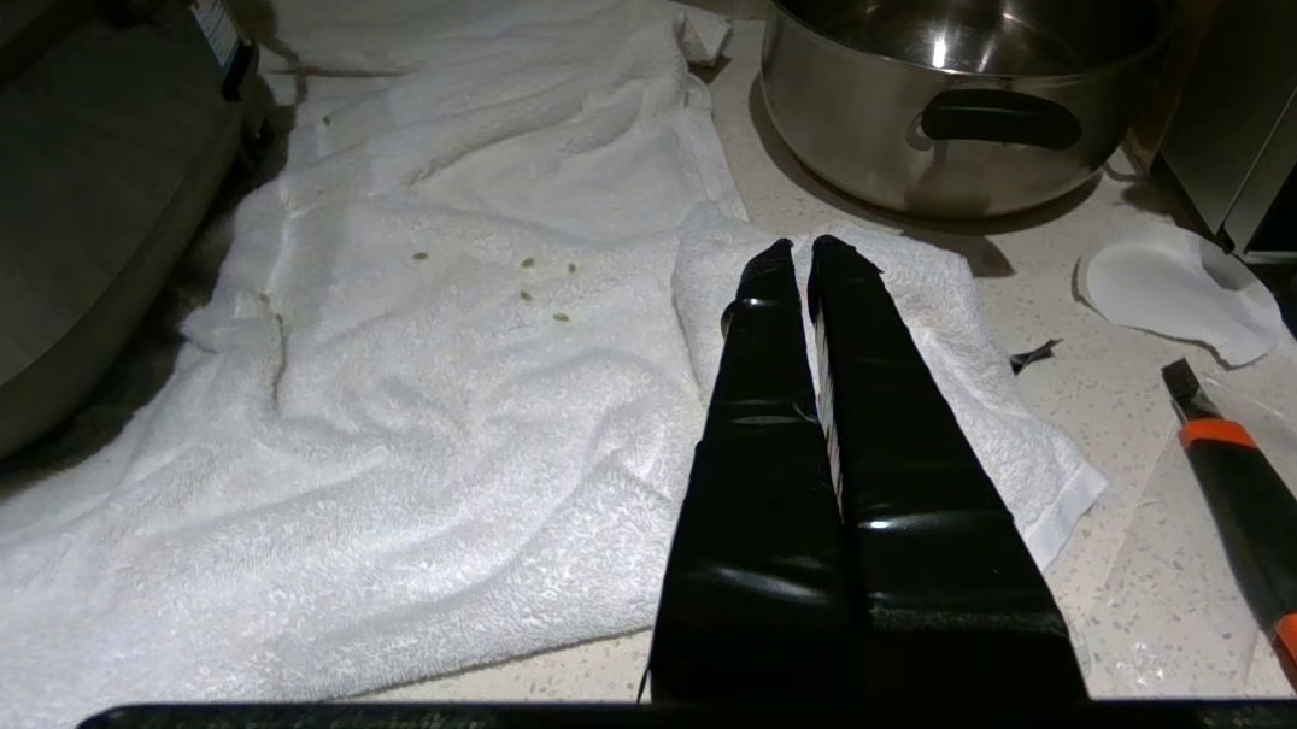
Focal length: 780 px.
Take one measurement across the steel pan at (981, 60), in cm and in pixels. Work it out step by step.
Actual size: about 22.0 cm
Edges: (761, 60), (1158, 60)
Size in the image = 1158 - 761 = 397 px
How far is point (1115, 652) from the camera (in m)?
0.297
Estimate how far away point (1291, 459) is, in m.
0.361
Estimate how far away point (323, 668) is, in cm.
27.8
